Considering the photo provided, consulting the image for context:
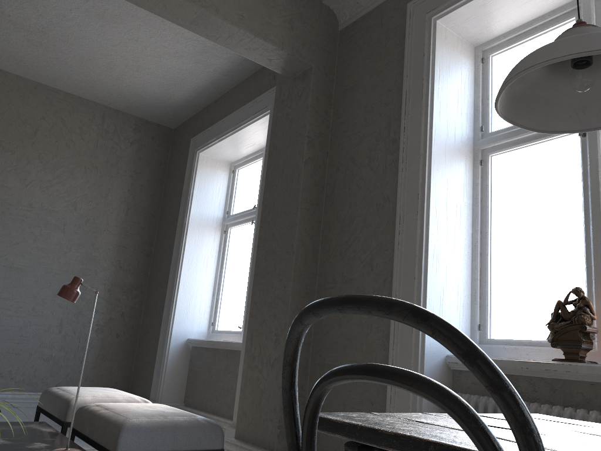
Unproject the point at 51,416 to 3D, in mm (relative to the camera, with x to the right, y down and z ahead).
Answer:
(-1802, 1266, 3456)

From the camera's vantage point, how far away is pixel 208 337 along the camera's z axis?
5.12 metres

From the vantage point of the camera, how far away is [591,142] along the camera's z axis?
249 centimetres

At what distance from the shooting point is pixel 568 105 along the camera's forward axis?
1.33 meters

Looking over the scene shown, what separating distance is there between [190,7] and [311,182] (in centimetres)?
128

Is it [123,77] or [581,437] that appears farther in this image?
[123,77]

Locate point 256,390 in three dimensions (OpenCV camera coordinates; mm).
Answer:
(-418, 1030, 3251)

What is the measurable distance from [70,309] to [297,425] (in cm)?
509

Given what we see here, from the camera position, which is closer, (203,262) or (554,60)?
(554,60)

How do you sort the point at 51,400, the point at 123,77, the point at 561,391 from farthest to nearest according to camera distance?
the point at 123,77
the point at 51,400
the point at 561,391

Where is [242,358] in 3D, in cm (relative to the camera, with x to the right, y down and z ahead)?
(-59, 97, 378)

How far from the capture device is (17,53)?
4792 millimetres

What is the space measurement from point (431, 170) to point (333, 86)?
4.08ft

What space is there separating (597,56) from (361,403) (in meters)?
2.12

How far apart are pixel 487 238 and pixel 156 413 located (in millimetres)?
2030

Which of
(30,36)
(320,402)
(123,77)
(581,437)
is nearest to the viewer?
(320,402)

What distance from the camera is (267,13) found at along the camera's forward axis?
3389mm

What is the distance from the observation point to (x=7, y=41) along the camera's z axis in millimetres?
4609

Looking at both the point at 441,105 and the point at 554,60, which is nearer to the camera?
the point at 554,60

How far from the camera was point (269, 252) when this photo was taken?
137 inches

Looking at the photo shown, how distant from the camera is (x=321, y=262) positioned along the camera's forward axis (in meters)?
3.34

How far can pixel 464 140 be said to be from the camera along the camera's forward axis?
300 centimetres

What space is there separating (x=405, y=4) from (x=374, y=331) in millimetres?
2014
